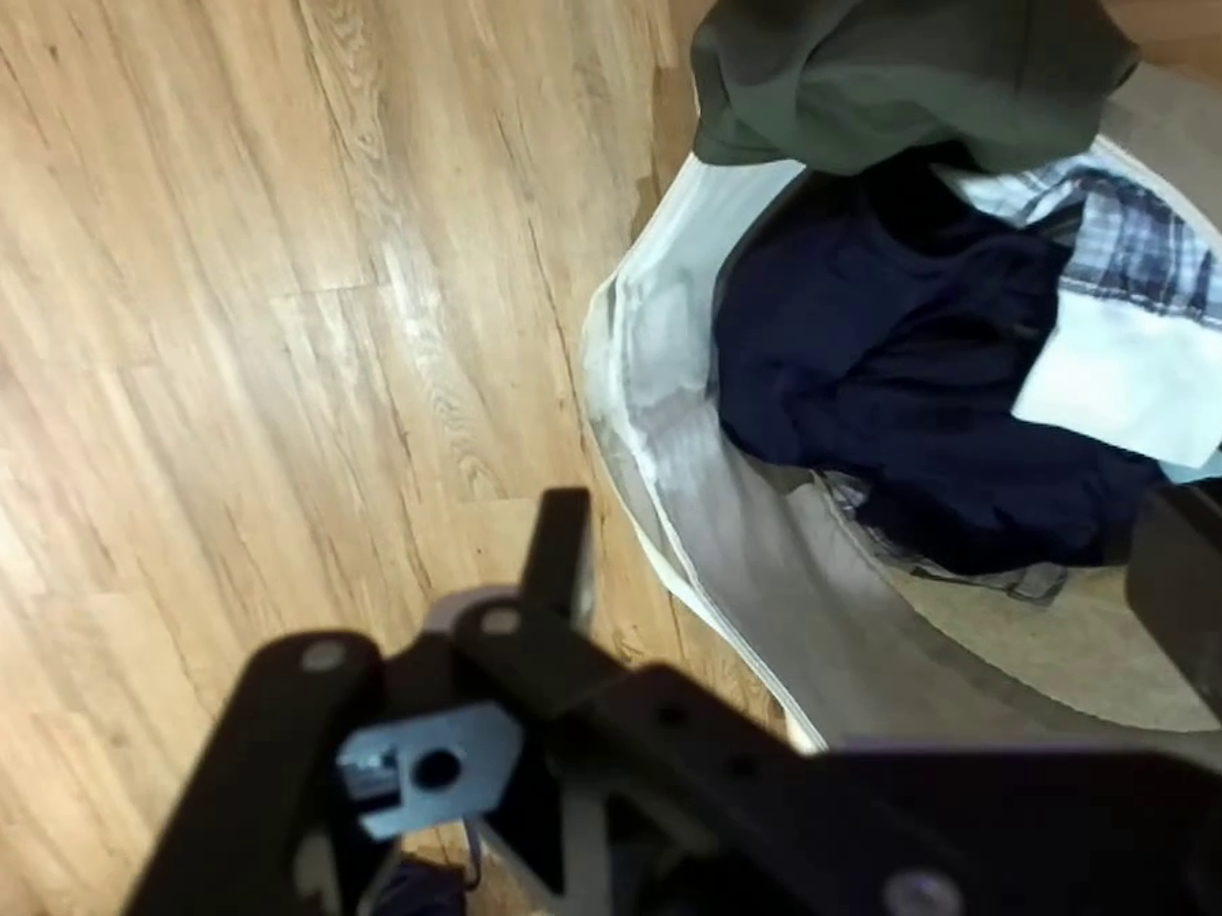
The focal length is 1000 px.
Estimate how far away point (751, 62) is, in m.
0.359
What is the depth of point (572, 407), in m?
1.300
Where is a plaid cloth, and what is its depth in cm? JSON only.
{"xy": [1144, 265], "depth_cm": 45.4}
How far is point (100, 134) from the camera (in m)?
1.198
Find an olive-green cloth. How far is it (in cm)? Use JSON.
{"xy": [889, 44], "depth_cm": 34.2}
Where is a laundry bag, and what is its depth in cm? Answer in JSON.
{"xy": [762, 559], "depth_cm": 50.9}
